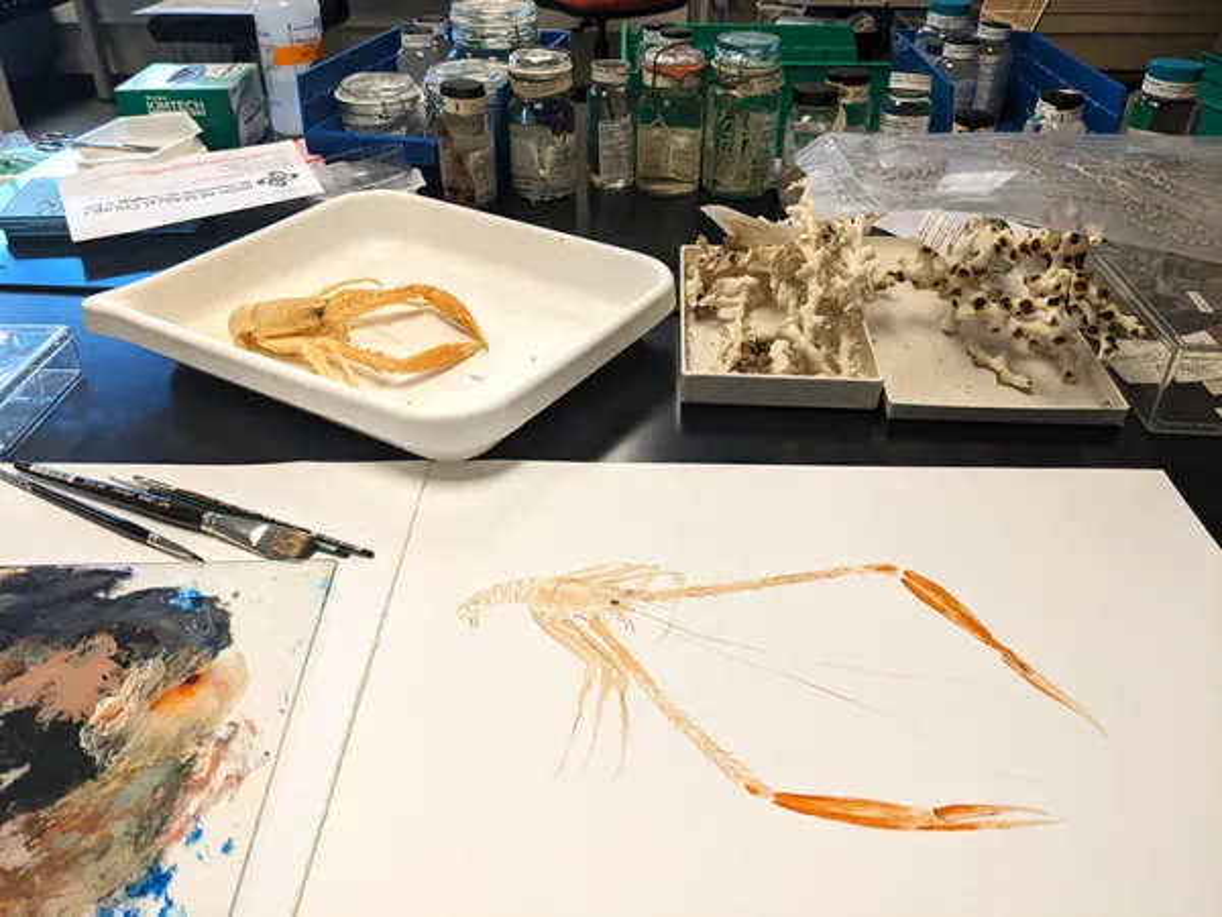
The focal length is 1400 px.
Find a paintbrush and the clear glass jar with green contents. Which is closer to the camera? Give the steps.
Paintbrush: pixel (188, 516), depth ≈ 90.2 cm
Clear glass jar with green contents: pixel (742, 115), depth ≈ 126.7 cm
Depths: 90.2 < 126.7
Answer: paintbrush
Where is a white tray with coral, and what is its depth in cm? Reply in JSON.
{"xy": [968, 384], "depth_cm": 102.4}
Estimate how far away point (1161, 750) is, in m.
0.782
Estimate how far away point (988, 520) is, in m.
0.918
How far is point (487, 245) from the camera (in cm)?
116.3
